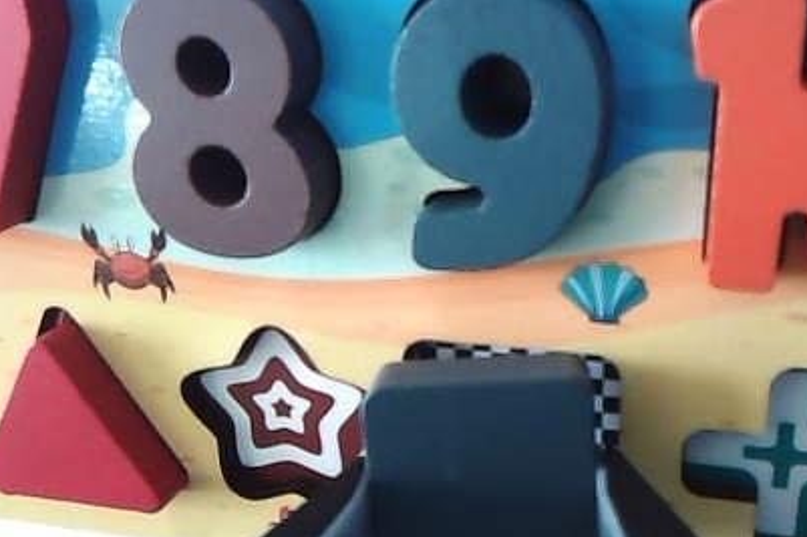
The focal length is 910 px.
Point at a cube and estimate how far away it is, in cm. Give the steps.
Location: (483, 471)
Endpoints: (365, 468), (598, 468)
Apparent span = 598 - 365 = 233 px
True span: about 3.1 cm
Distance = focal length * true span / apparent span = 910 * 3.1 / 233 = 12.1 cm
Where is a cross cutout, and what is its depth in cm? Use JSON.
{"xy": [801, 463], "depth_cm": 13.9}
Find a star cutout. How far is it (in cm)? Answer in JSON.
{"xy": [290, 411], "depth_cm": 15.4}
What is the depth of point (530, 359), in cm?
12.9
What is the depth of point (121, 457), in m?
0.150
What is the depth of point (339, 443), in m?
0.154
